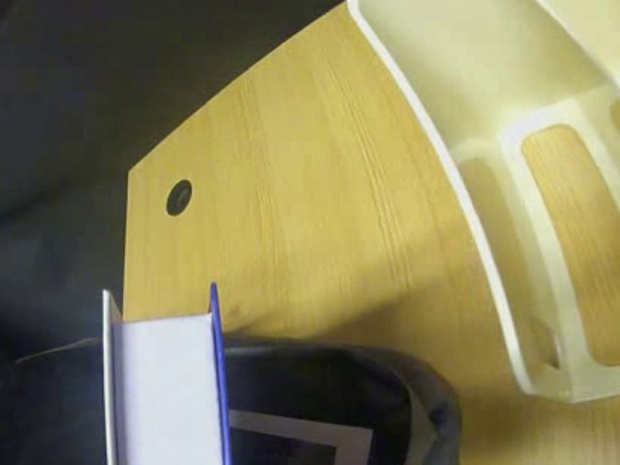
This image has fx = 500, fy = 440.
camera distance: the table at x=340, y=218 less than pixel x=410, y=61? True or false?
false
